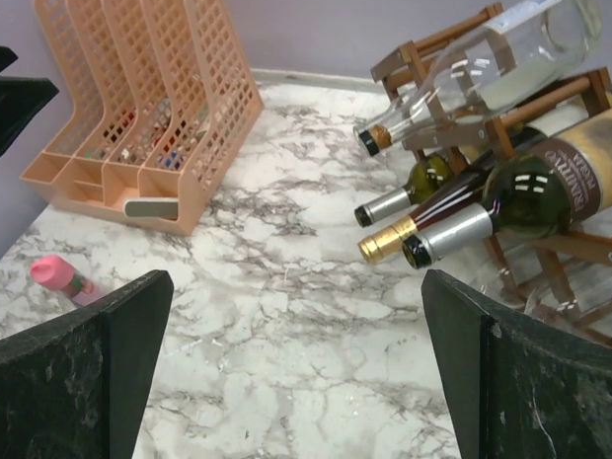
Suppose a robot must pull the wine rack at (585, 86), not push it, so it lines up with the image centre. Which side of the wine rack at (585, 86) should the gripper hold, left or right?
=> left
Say the wine bottle at (431, 173) is blown leftward. Does it drift toward the middle or the edge of the image?
=> the middle
